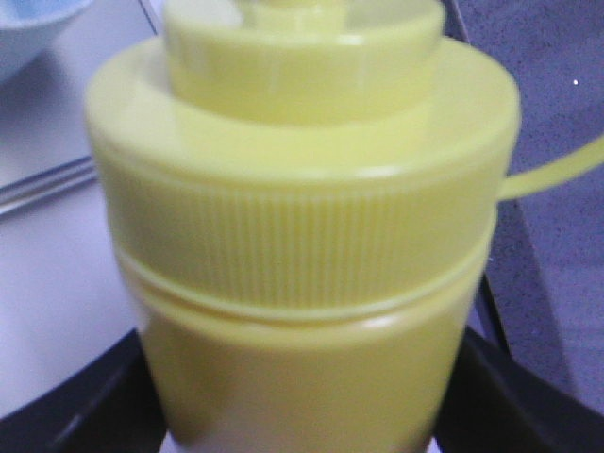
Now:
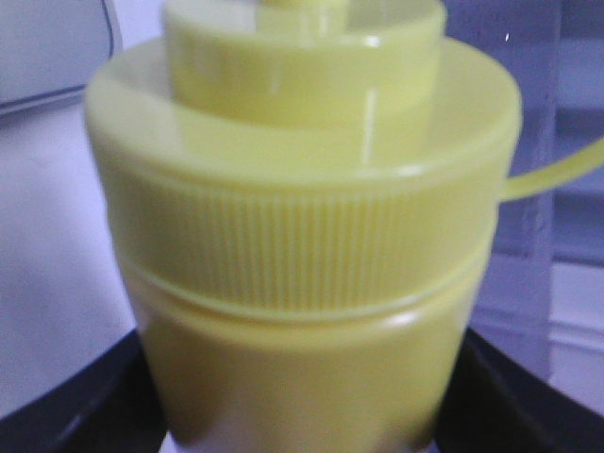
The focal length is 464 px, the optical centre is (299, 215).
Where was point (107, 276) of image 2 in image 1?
hidden
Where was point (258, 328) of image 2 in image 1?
moved
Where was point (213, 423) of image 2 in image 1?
on the gripper
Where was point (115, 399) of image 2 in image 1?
on the gripper
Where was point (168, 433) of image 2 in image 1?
on the gripper
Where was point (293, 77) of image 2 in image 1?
moved
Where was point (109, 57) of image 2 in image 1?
hidden
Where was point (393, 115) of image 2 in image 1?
moved
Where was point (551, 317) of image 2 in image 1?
out of view
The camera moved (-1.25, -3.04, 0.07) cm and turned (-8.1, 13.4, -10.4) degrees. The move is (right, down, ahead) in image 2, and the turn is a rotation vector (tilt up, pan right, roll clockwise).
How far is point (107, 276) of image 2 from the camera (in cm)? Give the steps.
Match in image 1: hidden, so can't triangulate
Depth ≈ 24.0 cm
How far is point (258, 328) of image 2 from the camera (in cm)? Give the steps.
Match in image 1: it moved, so can't triangulate
Depth ≈ 6.1 cm
